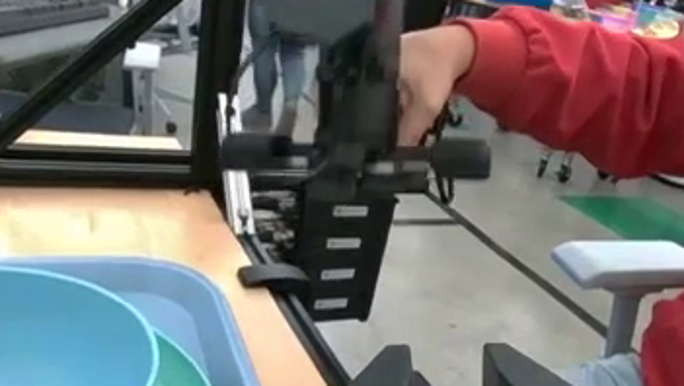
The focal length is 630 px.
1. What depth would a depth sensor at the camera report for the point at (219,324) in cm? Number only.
42.5
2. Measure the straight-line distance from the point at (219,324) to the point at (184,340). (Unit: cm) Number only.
2.8
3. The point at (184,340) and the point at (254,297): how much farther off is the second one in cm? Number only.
7.9
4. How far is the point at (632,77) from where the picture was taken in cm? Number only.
50.9
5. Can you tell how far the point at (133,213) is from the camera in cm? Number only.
62.2
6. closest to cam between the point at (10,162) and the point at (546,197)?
point at (10,162)
